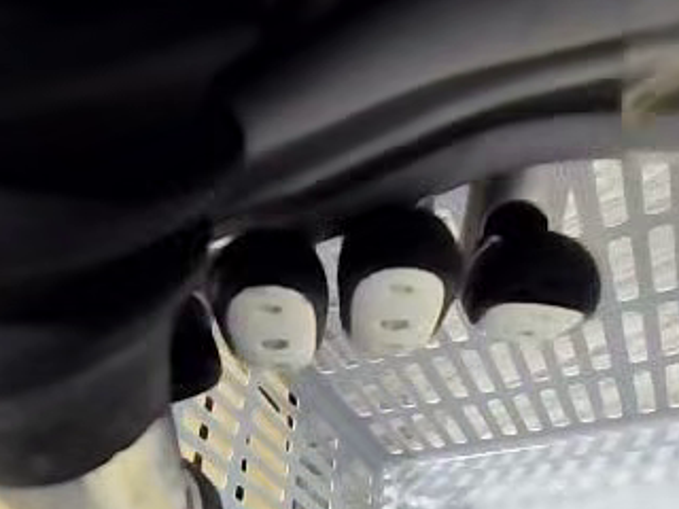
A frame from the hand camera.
The vector from the surface at <448, 79> to the surface at <355, 147> has a length of 1.4 cm.
The estimated distance from the surface at <429, 119> to the surface at <71, 382> is 5.2 cm.
Between the surface at <355, 147> and the surface at <546, 253>, the one that comes first in depth is the surface at <355, 147>.
